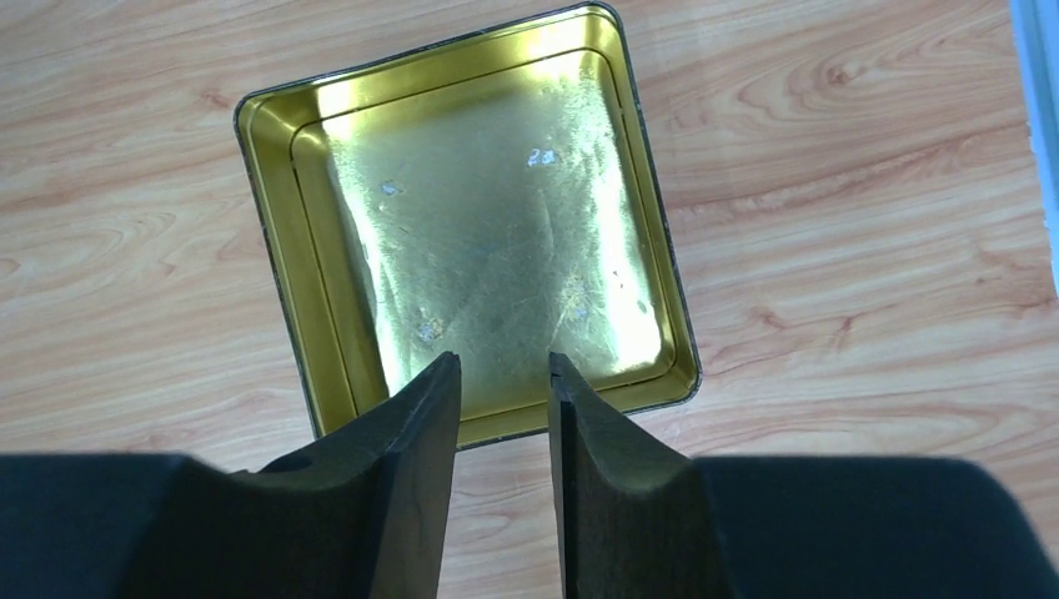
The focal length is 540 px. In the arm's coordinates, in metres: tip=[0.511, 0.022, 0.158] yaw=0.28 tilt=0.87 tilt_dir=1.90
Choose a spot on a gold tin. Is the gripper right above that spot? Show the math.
Gold tin: pixel (450, 167)
Where the gripper would land: (530, 335)
Gap right in the image ≈ -0.041 m
Gap up in the image ≈ 0.086 m
Image right, in the arm's axes = (cos(yaw), sin(yaw)) = (cos(0.28), sin(0.28)) = (0.961, 0.276)
Image up, in the arm's axes = (-sin(yaw), cos(yaw)) = (-0.276, 0.961)
Move = gap right × image right + gap up × image up = -0.041 × (0.961, 0.276) + 0.086 × (-0.276, 0.961) = (-0.063, 0.071) m
Target = tip + move = (0.511, 0.022) + (-0.063, 0.071) = (0.448, 0.093) m
Distance to move = √((-0.063)² + 0.071²) = 0.095 m
Lined up (within 0.02 m)? 0.095 ≥ 0.02, so no
